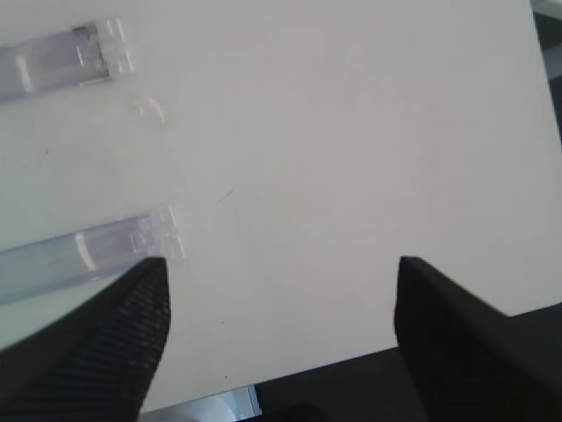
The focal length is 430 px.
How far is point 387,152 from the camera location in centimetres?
29.6

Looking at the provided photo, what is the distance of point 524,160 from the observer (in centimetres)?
30.5

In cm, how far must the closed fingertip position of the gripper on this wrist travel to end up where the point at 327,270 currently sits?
17.7

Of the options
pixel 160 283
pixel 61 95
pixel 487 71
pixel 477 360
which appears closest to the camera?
pixel 477 360

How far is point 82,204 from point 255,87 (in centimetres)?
13.6

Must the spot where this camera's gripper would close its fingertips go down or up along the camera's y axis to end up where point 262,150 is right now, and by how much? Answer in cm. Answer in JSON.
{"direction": "up", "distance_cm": 5.7}

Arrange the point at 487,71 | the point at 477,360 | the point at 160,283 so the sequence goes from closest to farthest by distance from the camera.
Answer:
the point at 477,360
the point at 160,283
the point at 487,71

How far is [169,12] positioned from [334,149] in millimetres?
140

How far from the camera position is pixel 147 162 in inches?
11.10

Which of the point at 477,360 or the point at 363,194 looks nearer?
the point at 477,360

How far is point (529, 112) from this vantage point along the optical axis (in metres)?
0.304

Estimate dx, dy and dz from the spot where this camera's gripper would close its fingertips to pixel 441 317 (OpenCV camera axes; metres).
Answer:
(0.034, 0.001, -0.030)

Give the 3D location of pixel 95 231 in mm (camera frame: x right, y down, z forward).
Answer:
(-122, 22, 281)

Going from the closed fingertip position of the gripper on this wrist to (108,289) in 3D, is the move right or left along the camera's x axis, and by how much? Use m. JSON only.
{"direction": "left", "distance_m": 0.039}

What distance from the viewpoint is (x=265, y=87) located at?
28.7 cm

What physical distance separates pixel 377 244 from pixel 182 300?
5.43 inches

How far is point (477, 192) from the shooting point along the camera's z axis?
0.303 metres

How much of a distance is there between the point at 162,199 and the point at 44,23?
133 mm

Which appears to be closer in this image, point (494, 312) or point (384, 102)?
point (494, 312)

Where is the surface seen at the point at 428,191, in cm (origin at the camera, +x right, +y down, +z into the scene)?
(10.1, -0.4, 30.0)

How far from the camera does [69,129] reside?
277 millimetres

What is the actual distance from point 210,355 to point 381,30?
249 millimetres

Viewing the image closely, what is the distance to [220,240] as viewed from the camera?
288 mm

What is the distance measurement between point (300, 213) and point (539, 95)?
18.8cm

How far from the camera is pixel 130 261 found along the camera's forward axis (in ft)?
0.929

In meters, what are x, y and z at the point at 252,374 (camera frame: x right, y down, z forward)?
(-0.021, 0.121, 0.294)

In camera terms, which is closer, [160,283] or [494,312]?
[494,312]
